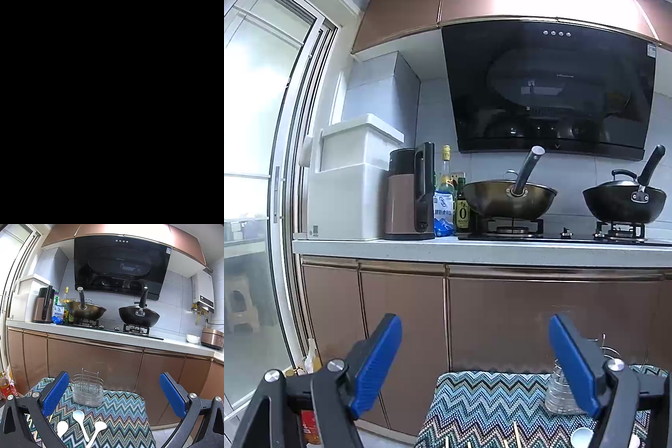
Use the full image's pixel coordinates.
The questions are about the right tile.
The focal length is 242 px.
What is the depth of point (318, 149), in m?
0.60
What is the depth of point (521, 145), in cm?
99.3
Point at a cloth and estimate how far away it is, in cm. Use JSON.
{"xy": [479, 403], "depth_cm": 45.9}
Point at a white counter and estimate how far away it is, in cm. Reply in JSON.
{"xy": [519, 247], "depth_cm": 53.0}
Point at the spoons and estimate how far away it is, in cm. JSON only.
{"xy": [582, 437], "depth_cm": 31.9}
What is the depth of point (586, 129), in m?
0.88
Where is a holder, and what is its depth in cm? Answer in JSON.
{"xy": [562, 395], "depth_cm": 39.4}
